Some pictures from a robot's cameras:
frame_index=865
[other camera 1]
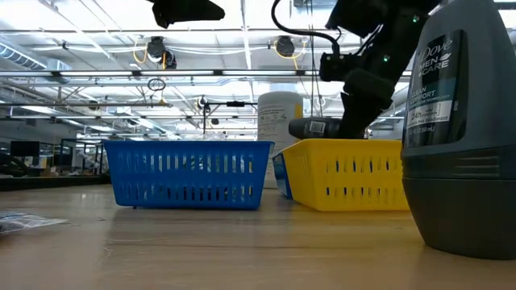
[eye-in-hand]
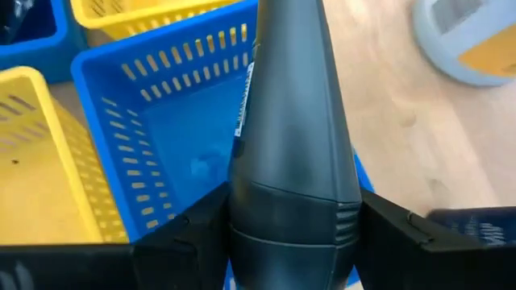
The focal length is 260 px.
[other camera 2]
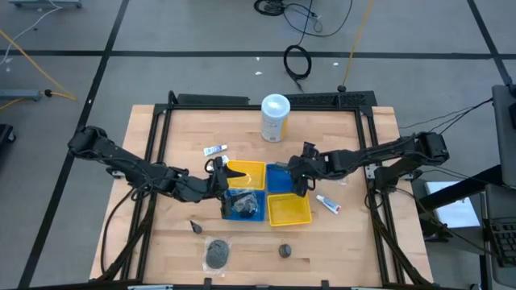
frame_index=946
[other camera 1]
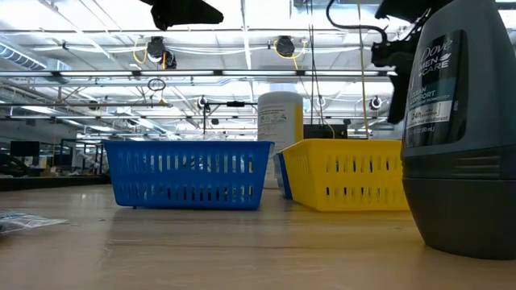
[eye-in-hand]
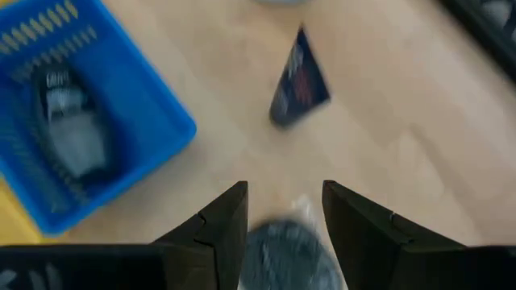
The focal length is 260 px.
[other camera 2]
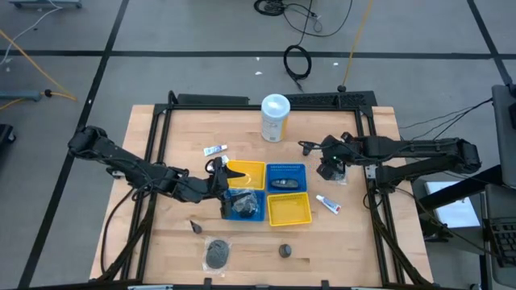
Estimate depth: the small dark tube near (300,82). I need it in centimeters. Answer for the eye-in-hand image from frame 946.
16.2 cm.
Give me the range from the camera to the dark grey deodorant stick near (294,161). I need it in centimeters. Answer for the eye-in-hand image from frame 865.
6.7 cm.
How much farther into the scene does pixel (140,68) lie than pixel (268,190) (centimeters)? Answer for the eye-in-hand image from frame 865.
7.8 cm.
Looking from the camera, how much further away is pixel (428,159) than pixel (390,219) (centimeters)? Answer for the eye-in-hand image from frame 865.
12.7 cm.
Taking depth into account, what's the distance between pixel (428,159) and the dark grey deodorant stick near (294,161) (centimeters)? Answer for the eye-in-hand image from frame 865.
17.5 cm.
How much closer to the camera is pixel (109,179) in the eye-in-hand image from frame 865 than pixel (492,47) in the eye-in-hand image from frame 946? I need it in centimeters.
14.2 cm.
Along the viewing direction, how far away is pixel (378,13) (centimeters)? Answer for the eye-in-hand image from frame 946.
26.3 cm.
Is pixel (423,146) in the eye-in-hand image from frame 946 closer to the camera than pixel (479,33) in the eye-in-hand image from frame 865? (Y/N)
N.
